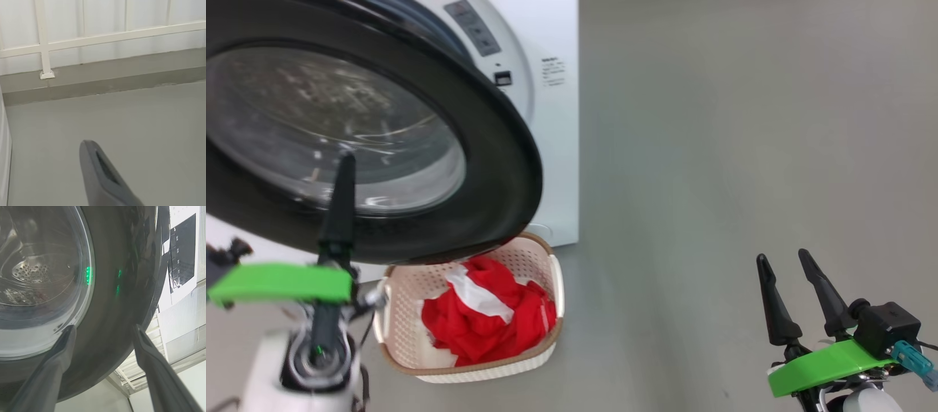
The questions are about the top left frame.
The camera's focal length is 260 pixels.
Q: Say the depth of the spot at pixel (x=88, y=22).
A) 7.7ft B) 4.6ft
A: B
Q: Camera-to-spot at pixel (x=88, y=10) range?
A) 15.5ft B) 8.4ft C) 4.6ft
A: C
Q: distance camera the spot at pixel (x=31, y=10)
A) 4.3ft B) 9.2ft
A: A
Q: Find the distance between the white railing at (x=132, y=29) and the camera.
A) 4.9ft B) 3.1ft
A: A
